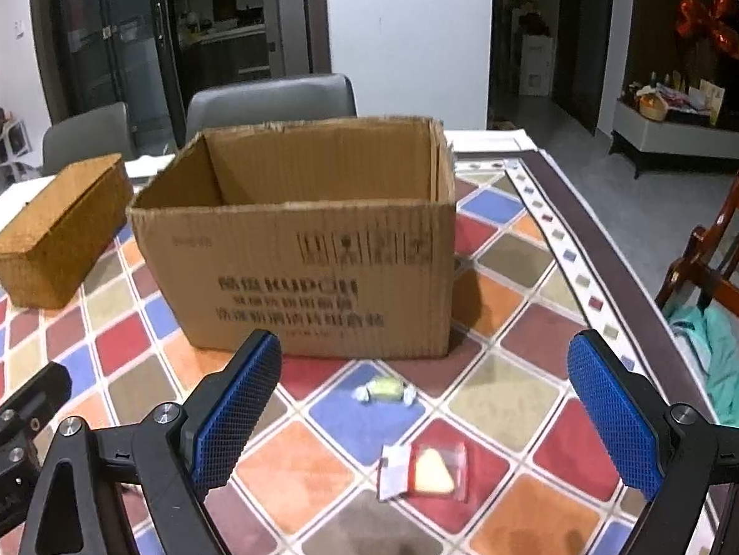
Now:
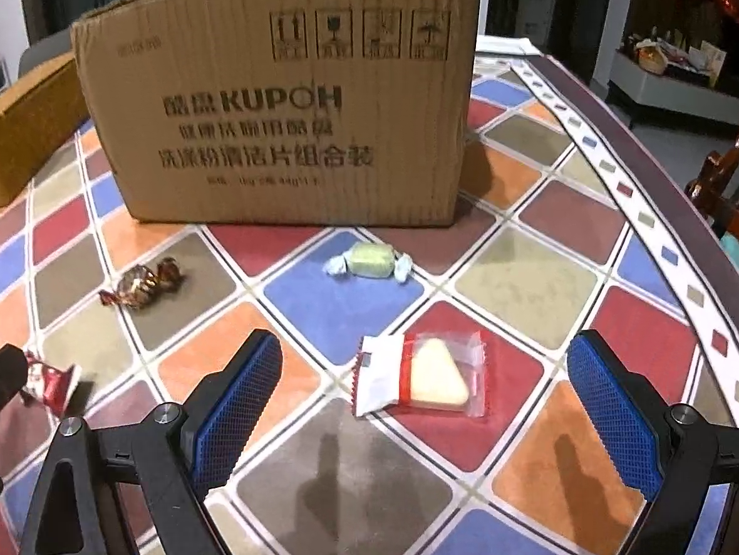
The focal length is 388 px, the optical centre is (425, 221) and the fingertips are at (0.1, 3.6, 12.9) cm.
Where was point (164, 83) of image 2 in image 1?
[216, 267]
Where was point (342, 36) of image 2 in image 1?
[353, 249]
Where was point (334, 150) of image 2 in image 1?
[354, 317]
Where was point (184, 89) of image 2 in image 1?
[235, 274]
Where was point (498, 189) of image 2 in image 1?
[485, 317]
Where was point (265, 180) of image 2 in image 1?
[303, 333]
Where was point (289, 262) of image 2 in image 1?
[325, 389]
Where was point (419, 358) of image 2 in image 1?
[421, 462]
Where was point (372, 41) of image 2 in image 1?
[376, 252]
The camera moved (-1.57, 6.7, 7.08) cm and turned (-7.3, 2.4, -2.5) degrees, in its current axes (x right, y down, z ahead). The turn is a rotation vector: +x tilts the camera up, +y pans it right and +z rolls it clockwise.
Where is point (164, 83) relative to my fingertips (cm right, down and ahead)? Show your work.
In image 1: (216, 267)
Lens distortion: too large to triangulate
Depth ≈ 15.7 cm
Right of the camera ≈ -13.4 cm
Down from the camera ≈ -7.1 cm
From the fingertips = (right, down, depth) − fingertips = (-13.4, -7.1, 15.7) − (0.1, 3.6, 12.9) = (-13.5, -10.7, 2.8) cm
If I closed now, would that point be between the fingertips? no
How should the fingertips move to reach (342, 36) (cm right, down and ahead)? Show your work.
In image 1: (353, 249)
Lens distortion: too large to triangulate
Depth ≈ 15.3 cm
Right of the camera ≈ -3.6 cm
Down from the camera ≈ -8.1 cm
From the fingertips = (right, down, depth) − fingertips = (-3.6, -8.1, 15.3) − (0.1, 3.6, 12.9) = (-3.7, -11.7, 2.4) cm
If I closed now, would that point be between the fingertips? no
